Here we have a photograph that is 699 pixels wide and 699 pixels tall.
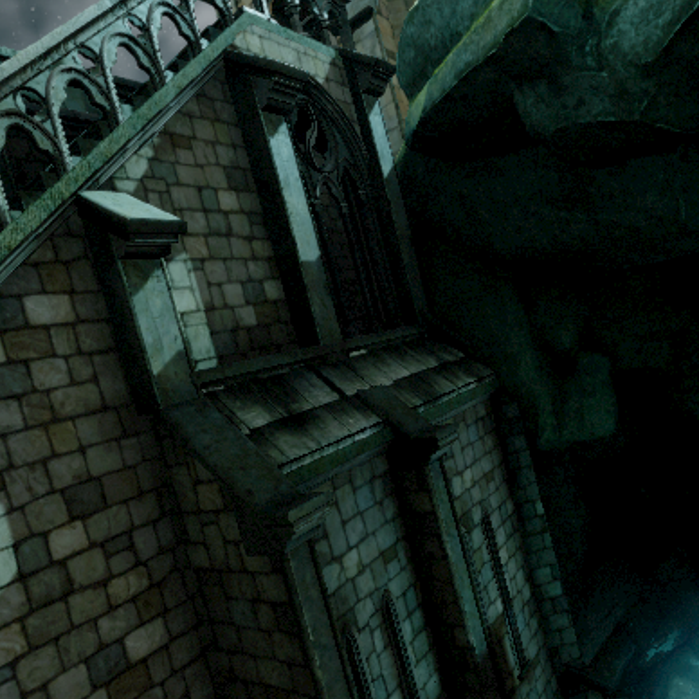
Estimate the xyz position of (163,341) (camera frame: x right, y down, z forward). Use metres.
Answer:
(-2.10, -0.07, 6.30)

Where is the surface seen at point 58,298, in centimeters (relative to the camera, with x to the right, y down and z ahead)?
(-308, -52, 585)

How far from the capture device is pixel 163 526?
6.15 metres

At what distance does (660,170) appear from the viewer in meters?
7.82

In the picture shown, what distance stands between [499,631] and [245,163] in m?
8.79

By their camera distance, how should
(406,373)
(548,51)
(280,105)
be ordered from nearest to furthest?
(548,51) < (280,105) < (406,373)

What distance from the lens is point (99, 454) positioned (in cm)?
576

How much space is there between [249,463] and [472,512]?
544 cm

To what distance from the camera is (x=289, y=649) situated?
5477 mm

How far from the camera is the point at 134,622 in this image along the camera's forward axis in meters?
5.56

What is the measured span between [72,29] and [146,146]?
1391 millimetres

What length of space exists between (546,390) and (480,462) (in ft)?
6.57

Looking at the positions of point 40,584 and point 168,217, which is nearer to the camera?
point 40,584

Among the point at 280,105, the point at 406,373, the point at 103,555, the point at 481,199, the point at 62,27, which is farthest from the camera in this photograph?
the point at 481,199

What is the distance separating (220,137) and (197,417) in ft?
14.6

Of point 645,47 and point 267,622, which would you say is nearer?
point 267,622

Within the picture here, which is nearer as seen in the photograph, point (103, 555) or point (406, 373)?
point (103, 555)

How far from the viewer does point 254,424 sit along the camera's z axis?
6.57 m

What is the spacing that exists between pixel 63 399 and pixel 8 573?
178 centimetres

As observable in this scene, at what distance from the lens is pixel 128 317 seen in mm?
6097

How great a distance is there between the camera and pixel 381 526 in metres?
7.80

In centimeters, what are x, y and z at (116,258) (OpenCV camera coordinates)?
(-251, -94, 607)

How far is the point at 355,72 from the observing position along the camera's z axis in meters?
11.5
